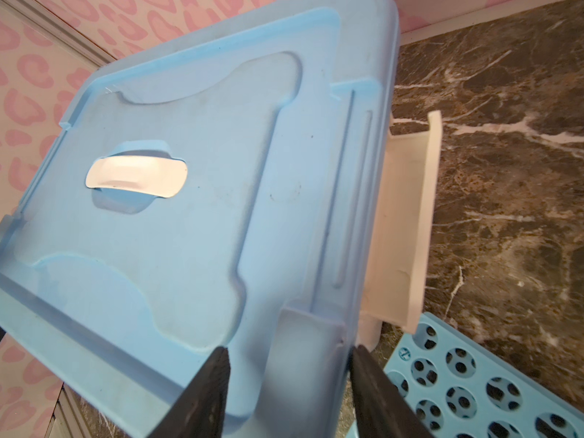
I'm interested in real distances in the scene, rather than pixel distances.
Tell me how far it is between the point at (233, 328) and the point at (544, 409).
0.180 m.
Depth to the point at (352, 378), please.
0.085 m.
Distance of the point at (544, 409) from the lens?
0.140 m.
